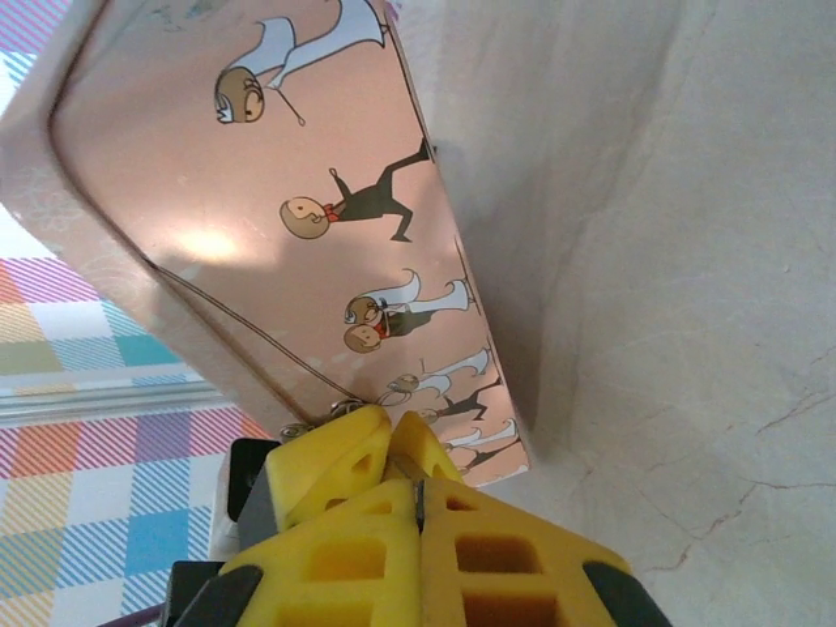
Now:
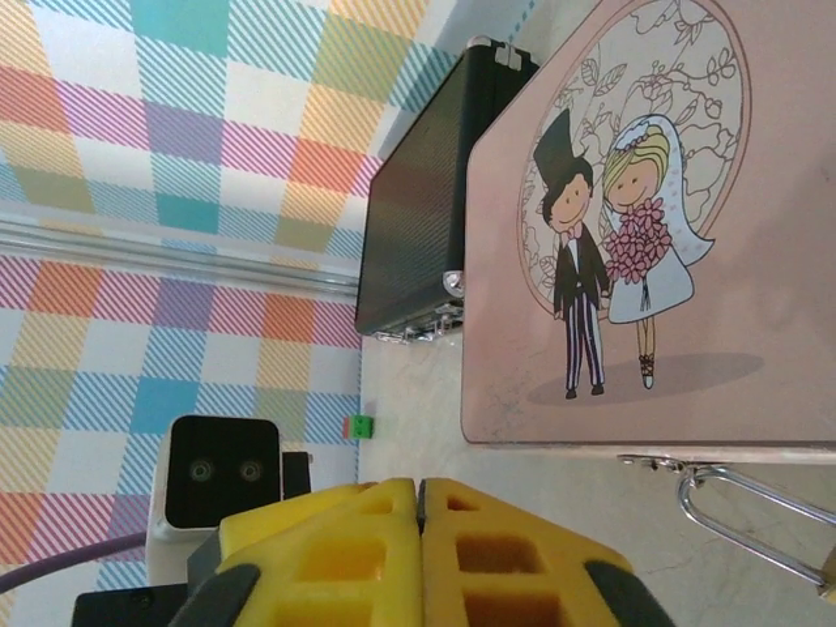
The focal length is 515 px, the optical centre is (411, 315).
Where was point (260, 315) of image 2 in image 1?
[237, 428]
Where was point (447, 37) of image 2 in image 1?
hidden
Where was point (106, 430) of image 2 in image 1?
[100, 579]
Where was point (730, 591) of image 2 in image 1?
[592, 533]
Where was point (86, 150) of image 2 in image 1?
[43, 314]
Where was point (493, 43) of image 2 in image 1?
hidden
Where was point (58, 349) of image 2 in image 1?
[44, 509]
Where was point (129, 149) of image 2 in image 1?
[82, 303]
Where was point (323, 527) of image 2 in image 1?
on the gripper
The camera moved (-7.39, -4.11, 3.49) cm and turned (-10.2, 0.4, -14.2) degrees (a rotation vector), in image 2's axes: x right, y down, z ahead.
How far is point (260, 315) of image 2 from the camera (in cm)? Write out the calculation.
Same point in image 1: (237, 428)
Lens distortion: small
With the camera's turn undone = (237, 428) rotated by (10.2, -0.4, 14.2) degrees = (225, 290)
Shift in x = 225 − 260 = -35 px
Pixels from centre = 225 − 411 = -186 px
Depth = (focal length × move right − pixels from centre × move ahead) ÷ shift = (515 × (-7.39) − (-186) × 3.49) ÷ (-35) = (-3805.85 − (-649.14)) ÷ (-35) = -3156.71 ÷ (-35) = 90.2 cm
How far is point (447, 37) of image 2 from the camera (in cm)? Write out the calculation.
Same point in image 1: hidden, so can't triangulate
Depth ≈ 50.7 cm
